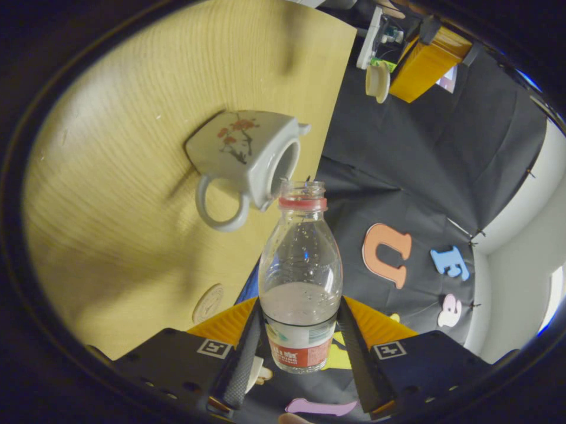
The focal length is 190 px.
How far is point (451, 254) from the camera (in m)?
0.787
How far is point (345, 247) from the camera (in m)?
0.795
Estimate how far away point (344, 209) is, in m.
0.834
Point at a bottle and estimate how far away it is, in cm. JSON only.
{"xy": [300, 259], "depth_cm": 11.9}
